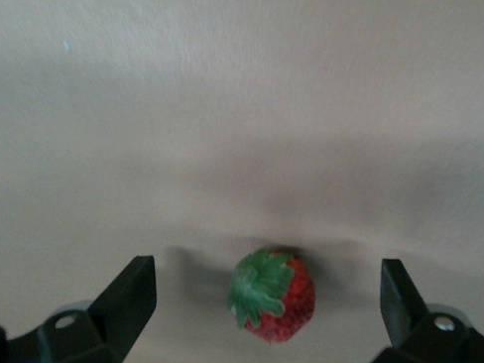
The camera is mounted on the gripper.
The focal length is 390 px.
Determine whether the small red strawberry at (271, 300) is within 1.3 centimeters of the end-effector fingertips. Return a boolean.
False
